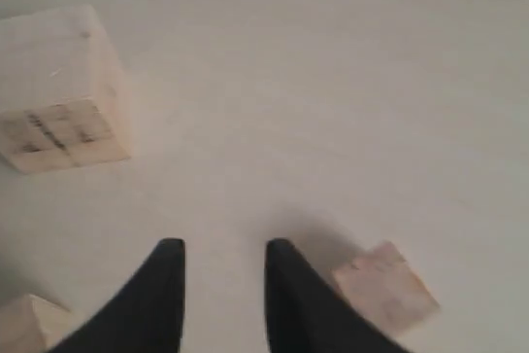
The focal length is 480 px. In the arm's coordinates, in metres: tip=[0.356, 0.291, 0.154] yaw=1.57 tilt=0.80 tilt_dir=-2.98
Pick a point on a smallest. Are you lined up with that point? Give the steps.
Smallest: pixel (385, 288)
Spot straight below the gripper: (265, 324)
Error right in the image ≈ 0.065 m
Error up in the image ≈ 0.014 m
Image right, in the arm's axes = (cos(yaw), sin(yaw)) = (cos(1.57), sin(1.57)) = (0.001, 1.000)
Image up, in the arm's axes = (-sin(yaw), cos(yaw)) = (-1.000, 0.001)
Move = error right · image right + error up · image up = 0.065 · (0.001, 1.000) + 0.014 · (-1.000, 0.001) = (-0.014, 0.065) m
Target = tip + move = (0.356, 0.291) + (-0.014, 0.065) = (0.342, 0.356) m
Length of the move = √((-0.014)² + 0.065²) = 0.066 m
Lined up (within 0.02 m)? 0.066 ≥ 0.02, so no
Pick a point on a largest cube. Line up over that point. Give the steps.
Largest cube: pixel (47, 87)
Spot straight below the gripper: (265, 324)
Error right in the image ≈ -0.123 m
Error up in the image ≈ 0.128 m
Image right, in the arm's axes = (cos(yaw), sin(yaw)) = (cos(1.57), sin(1.57)) = (0.001, 1.000)
Image up, in the arm's axes = (-sin(yaw), cos(yaw)) = (-1.000, 0.001)
Move = error right · image right + error up · image up = -0.123 · (0.001, 1.000) + 0.128 · (-1.000, 0.001) = (-0.128, -0.123) m
Target = tip + move = (0.356, 0.291) + (-0.128, -0.123) = (0.228, 0.168) m
Length of the move = √((-0.128)² + (-0.123)²) = 0.178 m
Lined up before the move (within 0.02 m)? 0.178 ≥ 0.02, so no
